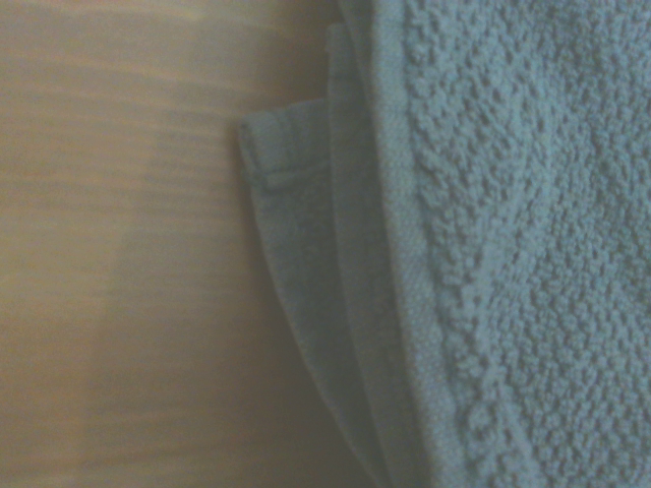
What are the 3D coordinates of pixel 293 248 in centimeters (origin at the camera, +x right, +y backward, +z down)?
(-0.6, -13.0, -0.1)

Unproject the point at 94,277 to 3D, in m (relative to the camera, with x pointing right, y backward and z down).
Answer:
(-0.044, -0.119, 0.005)

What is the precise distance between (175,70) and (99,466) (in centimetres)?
8.0

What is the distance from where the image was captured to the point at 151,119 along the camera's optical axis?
0.410 feet

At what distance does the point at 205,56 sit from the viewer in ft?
0.428

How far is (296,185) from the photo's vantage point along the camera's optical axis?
130 mm

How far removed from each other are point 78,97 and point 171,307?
0.146 ft

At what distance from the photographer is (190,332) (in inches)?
5.00

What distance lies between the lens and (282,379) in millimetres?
136

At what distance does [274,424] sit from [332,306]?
30mm

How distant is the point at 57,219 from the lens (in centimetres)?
11.6

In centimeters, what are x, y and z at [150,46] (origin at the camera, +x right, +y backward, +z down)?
(-3.5, -12.5, -4.1)

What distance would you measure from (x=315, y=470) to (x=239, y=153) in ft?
0.240

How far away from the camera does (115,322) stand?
120 mm

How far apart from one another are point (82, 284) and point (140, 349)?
17mm

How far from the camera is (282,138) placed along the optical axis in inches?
5.13

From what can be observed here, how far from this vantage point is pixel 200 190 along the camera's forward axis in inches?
5.08

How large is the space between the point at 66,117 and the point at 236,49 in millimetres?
38
